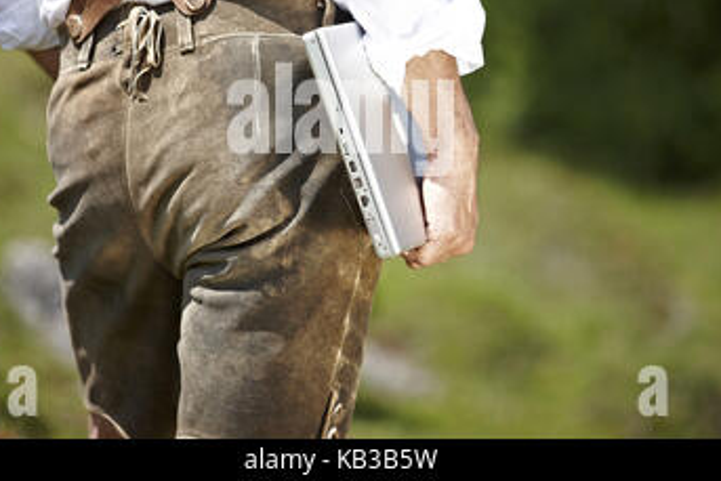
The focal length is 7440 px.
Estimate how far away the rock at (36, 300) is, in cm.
1406.4
